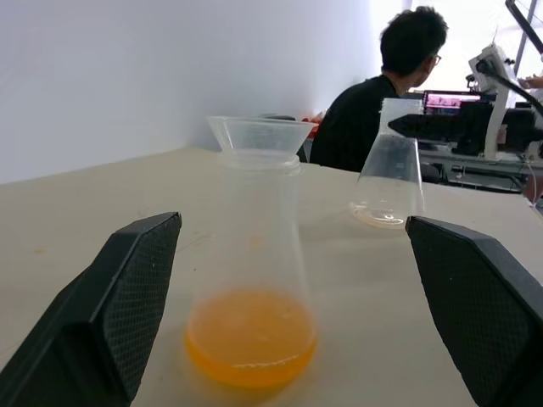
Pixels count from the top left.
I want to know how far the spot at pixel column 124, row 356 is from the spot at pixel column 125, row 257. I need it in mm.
19 mm.
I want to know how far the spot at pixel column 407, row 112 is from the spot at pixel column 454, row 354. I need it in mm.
371 mm.
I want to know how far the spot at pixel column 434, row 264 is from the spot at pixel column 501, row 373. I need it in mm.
29 mm.
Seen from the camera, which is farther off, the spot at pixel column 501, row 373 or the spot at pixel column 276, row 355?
The spot at pixel column 276, row 355.
